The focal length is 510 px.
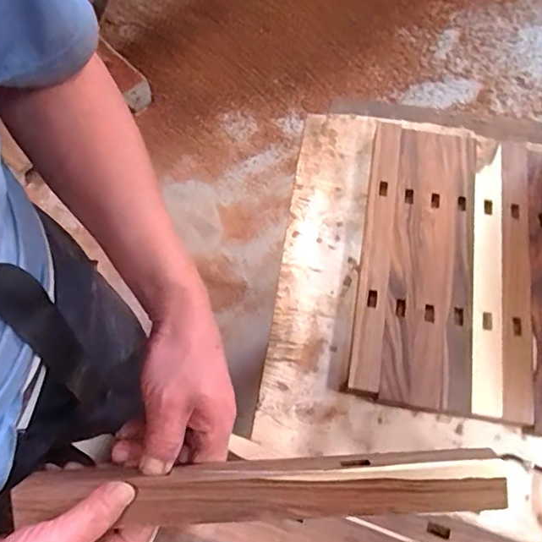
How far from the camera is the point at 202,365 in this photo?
1.180 feet

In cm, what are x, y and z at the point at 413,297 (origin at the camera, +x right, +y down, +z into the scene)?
(14.9, 2.8, 52.8)

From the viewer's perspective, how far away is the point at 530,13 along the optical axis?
1754 mm

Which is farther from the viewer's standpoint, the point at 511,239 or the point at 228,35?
the point at 228,35

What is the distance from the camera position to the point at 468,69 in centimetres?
161.2

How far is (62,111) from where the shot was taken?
0.356m

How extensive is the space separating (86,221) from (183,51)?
140.3 cm

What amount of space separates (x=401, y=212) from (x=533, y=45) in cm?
145.6

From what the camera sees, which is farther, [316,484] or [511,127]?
[511,127]

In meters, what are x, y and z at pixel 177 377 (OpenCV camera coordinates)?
(-0.063, 0.073, 0.349)

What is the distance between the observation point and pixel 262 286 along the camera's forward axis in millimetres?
1352

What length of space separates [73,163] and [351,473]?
287 mm

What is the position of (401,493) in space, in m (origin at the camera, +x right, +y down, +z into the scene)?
(0.085, 0.145, 0.327)

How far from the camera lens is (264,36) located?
5.557 ft

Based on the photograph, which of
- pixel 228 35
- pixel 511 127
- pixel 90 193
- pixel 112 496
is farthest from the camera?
pixel 228 35

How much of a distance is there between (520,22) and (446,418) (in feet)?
5.505

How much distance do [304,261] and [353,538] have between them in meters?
0.281

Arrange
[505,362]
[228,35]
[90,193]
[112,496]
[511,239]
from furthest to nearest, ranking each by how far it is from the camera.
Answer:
[228,35], [511,239], [505,362], [90,193], [112,496]

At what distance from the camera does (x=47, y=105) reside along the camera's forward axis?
1.169ft

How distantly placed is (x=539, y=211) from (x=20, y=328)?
530 millimetres

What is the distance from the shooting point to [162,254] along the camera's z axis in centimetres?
37.2

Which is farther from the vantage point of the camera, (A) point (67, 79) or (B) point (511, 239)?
(B) point (511, 239)

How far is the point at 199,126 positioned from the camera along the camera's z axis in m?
1.555
